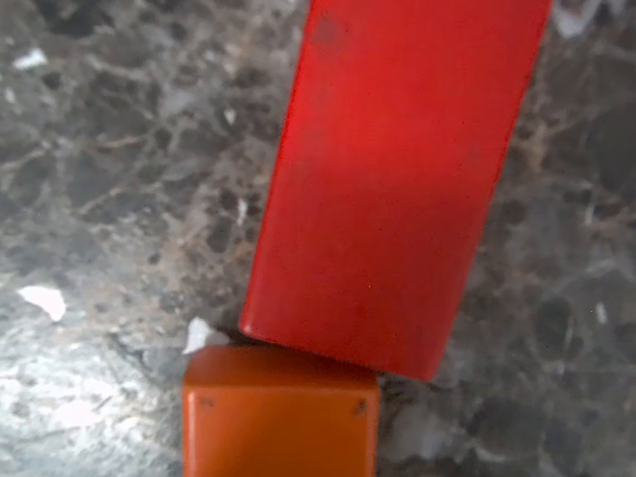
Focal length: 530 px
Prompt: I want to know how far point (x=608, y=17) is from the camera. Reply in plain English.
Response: I'd say 0.08 meters.

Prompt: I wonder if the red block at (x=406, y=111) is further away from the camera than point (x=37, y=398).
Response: no

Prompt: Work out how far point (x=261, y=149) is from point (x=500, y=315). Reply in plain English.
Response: About 0.05 meters apart.

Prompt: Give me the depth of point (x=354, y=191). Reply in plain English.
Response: Point (x=354, y=191) sits about 0.07 meters away.

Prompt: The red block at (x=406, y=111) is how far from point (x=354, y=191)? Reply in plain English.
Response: Roughly 0.01 meters in a straight line.

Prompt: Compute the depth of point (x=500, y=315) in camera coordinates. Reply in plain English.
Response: Maybe 0.09 meters.

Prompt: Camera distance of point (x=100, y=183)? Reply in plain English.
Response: Its depth is about 0.08 meters.

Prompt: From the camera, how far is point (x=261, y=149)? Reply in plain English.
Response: Point (x=261, y=149) sits about 0.08 meters away.

